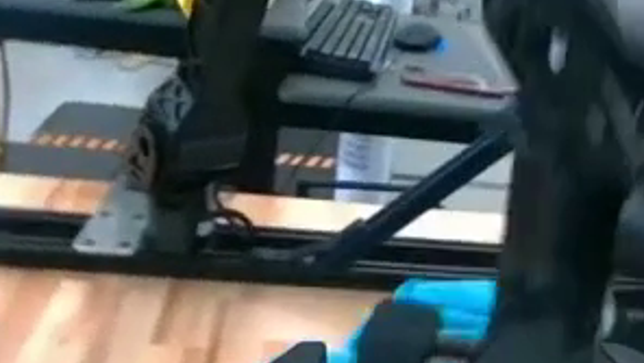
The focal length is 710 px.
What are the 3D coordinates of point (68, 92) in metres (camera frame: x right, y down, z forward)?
(-1.083, -0.376, 3.226)

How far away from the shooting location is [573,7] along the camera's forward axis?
0.908 ft

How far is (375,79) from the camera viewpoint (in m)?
0.95

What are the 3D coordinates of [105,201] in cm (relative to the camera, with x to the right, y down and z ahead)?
(-20.0, 2.0, 68.7)

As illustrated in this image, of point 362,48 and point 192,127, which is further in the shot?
point 362,48

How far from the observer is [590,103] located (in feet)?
0.90

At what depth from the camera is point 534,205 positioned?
0.31 m

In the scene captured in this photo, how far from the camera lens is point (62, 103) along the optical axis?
310.7cm

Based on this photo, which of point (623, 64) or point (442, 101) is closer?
point (623, 64)

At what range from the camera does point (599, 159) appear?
279 millimetres

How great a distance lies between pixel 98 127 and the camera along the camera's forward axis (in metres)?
2.92

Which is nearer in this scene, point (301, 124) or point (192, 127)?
point (192, 127)

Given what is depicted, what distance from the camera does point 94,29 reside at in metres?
0.89

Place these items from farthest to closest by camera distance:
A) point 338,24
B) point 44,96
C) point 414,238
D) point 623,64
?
point 44,96, point 338,24, point 414,238, point 623,64

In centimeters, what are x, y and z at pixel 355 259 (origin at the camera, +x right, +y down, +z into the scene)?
(3.2, 7.2, 63.8)

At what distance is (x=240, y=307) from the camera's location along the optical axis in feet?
1.95

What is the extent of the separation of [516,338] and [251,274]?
1.159 feet

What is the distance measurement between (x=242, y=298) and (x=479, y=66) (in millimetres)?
599

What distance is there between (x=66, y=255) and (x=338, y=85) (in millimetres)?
432

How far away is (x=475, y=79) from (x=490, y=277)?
41.3 centimetres

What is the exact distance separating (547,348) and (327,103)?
0.63m

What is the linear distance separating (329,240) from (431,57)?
1.712ft

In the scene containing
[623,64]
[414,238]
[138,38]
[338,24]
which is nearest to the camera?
[623,64]
